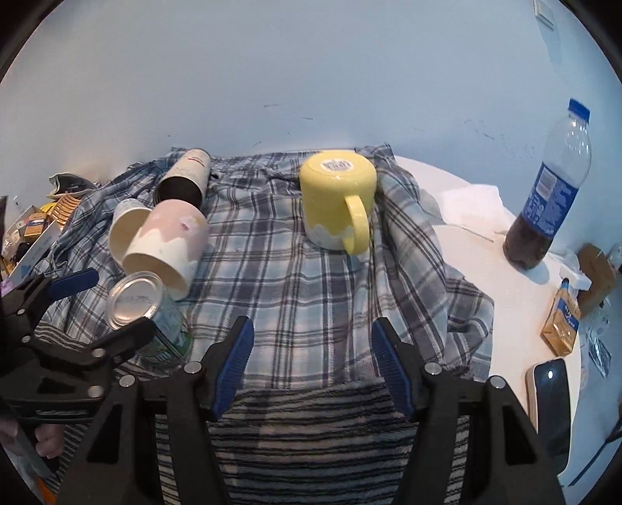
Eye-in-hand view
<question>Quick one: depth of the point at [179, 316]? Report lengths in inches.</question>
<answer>about 7.3 in</answer>
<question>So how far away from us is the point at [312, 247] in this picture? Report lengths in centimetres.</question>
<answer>about 28.1 cm</answer>
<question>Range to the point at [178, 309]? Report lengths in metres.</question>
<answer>about 0.186 m</answer>
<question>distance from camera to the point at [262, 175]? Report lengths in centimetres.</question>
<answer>about 41.1 cm</answer>
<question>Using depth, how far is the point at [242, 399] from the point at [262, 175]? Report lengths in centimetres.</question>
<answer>about 36.7 cm</answer>
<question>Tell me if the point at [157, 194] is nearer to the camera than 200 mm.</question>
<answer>no</answer>
